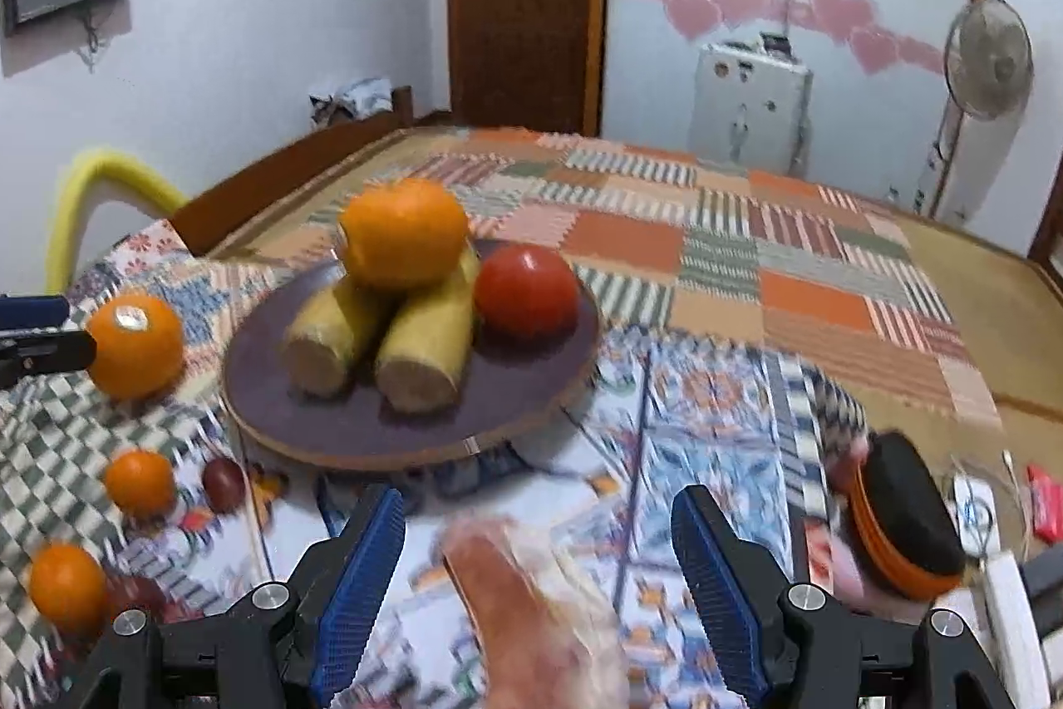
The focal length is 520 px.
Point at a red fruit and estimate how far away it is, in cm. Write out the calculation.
Position in the image: (527, 292)
Endpoints: (474, 293), (578, 293)
Apparent span = 578 - 474 = 104 px
Real span: about 5.1 cm
Depth = focal length * real span / apparent span = 520 * 5.1 / 104 = 25.5 cm
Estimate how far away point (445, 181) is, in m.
0.983
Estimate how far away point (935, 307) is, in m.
0.686
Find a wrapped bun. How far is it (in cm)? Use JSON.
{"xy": [542, 658], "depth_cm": 13.4}
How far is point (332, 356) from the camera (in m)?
0.217
